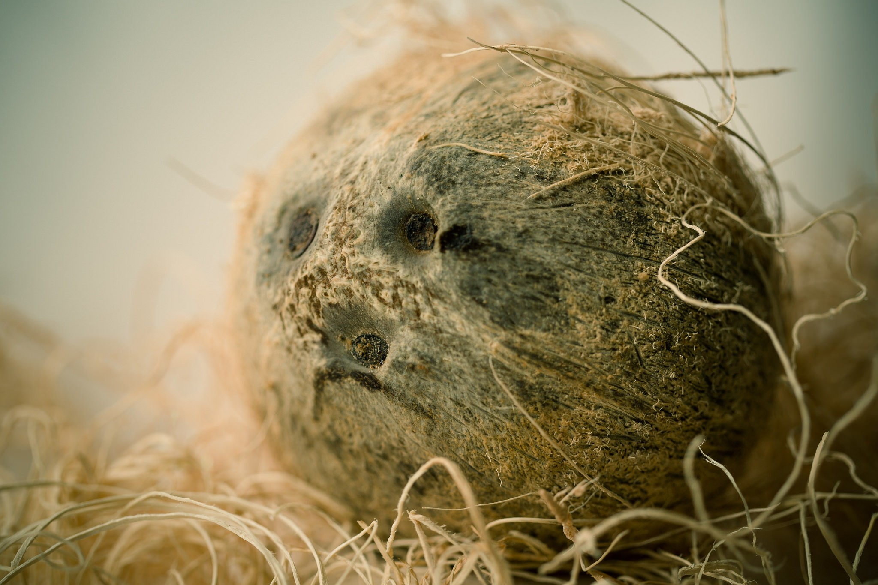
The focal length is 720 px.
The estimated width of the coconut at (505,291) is eleven centimetres.
